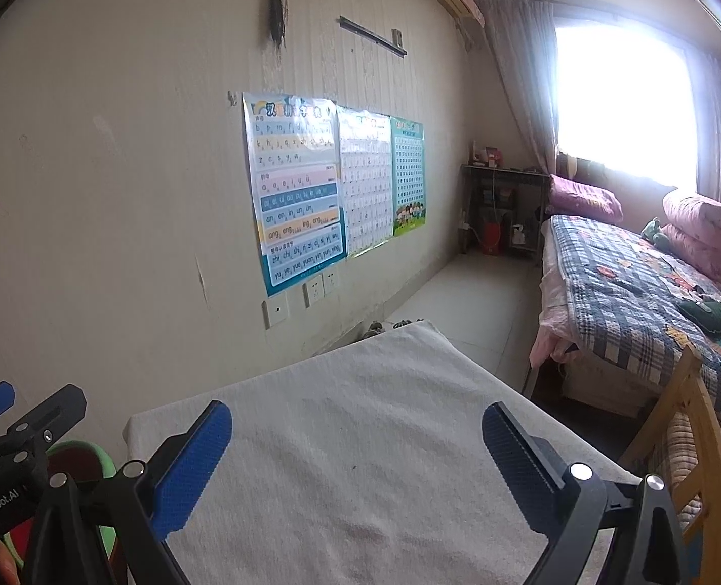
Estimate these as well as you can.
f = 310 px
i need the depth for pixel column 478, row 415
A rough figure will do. 37 centimetres.
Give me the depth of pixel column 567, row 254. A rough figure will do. 94 centimetres.
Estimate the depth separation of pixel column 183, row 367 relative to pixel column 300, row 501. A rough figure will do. 40 centimetres.
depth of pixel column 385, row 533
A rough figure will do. 23 centimetres.
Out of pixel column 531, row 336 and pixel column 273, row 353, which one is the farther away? Pixel column 531, row 336.
